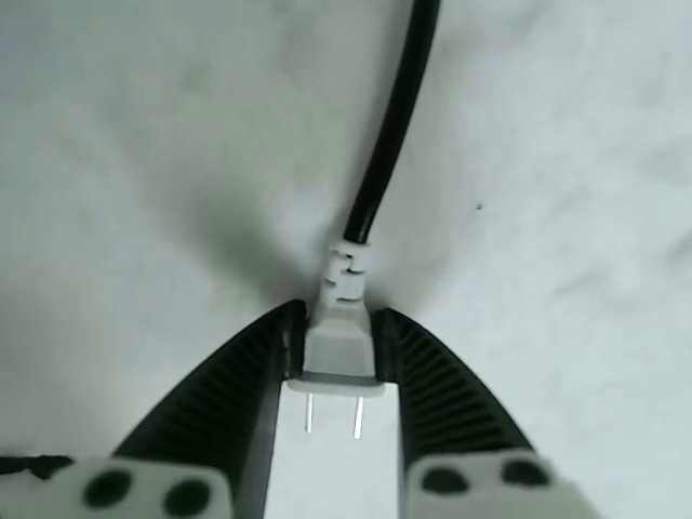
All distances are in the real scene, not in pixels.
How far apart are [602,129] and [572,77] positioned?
0.044ft

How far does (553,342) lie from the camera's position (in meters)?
0.130

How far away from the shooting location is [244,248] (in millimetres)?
122

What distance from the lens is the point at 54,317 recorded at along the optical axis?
0.445ft

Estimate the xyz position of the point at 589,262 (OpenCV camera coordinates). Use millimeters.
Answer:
(60, 2, 119)

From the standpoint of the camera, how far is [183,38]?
0.099 meters

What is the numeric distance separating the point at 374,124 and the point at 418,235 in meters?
0.030

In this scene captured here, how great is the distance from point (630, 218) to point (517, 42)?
0.048 m

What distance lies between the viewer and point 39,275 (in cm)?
12.9

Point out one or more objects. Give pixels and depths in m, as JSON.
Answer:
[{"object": "white two-prong plug", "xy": [341, 353], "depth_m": 0.122}]

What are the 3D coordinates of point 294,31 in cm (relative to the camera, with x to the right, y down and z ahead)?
(-0.9, -4.4, 9.8)

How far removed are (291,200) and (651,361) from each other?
102mm

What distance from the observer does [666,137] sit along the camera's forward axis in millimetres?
104

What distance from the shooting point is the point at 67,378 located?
0.147 meters

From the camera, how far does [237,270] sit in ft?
0.411

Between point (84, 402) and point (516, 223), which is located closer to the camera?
point (516, 223)

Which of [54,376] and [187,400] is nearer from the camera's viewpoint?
[187,400]
